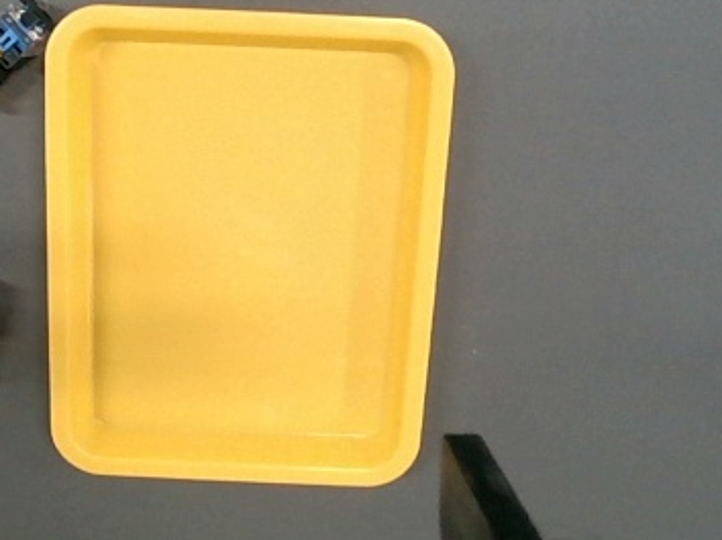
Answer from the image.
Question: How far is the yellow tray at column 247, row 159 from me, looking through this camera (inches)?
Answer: roughly 21.8in

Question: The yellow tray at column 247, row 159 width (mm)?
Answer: roughly 263mm

